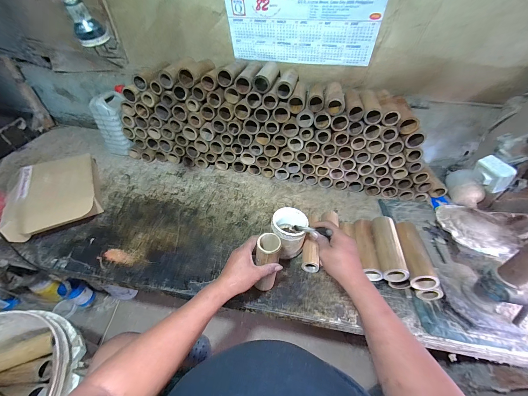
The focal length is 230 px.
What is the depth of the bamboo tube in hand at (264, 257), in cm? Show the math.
Opposite edges: (270, 232), (262, 291)
True size ≈ 14.2 cm
Size in the image = √((270 - 262)² + (291 - 232)²) = 60 px
Depth = focal length × true size / size in the image = 230 × 14.2 / 60 = 54.4 cm
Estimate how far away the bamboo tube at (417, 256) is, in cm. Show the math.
Opposite edges: (409, 222), (426, 290)
True size ≈ 18.3 cm
Size in the image = √((426 - 409)² + (290 - 222)²) = 70 px
Depth = focal length × true size / size in the image = 230 × 18.3 / 70 = 60.1 cm
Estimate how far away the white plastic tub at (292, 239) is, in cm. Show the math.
Opposite edges: (289, 207), (289, 259)
True size ≈ 15.0 cm
Size in the image = 259 - 207 = 52 px
Depth = focal length × true size / size in the image = 230 × 15.0 / 52 = 66.3 cm
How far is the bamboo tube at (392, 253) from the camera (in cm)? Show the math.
Opposite edges: (378, 217), (398, 282)
True size ≈ 18.8 cm
Size in the image = √((398 - 378)² + (282 - 217)²) = 68 px
Depth = focal length × true size / size in the image = 230 × 18.8 / 68 = 63.6 cm
